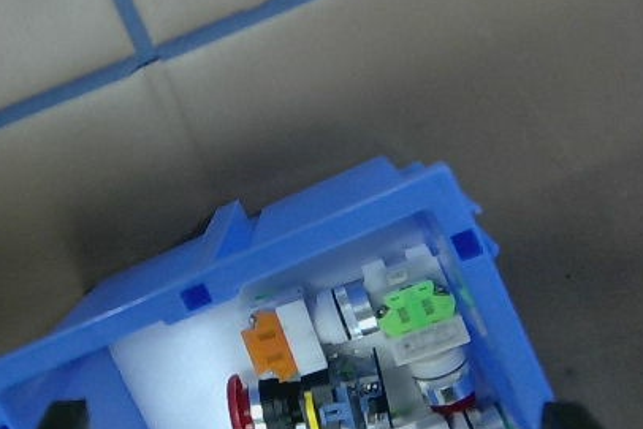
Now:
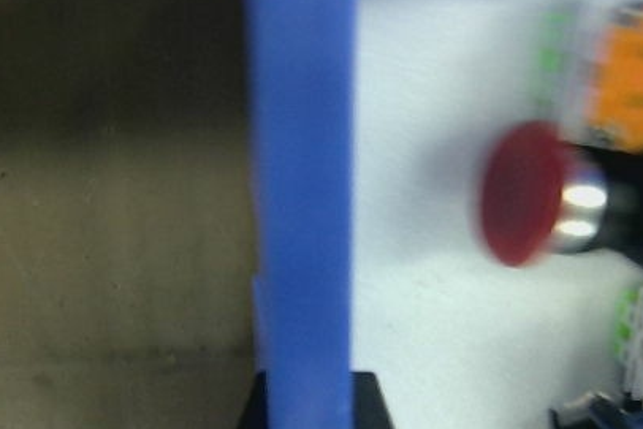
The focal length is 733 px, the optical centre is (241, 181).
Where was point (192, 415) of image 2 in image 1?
on the gripper
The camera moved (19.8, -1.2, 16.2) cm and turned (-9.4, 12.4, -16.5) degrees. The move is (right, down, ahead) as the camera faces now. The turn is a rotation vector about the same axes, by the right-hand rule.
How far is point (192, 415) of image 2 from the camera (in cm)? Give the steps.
Match in image 1: it moves with the camera, so can't triangulate
Depth by eye ≈ 13.3 cm
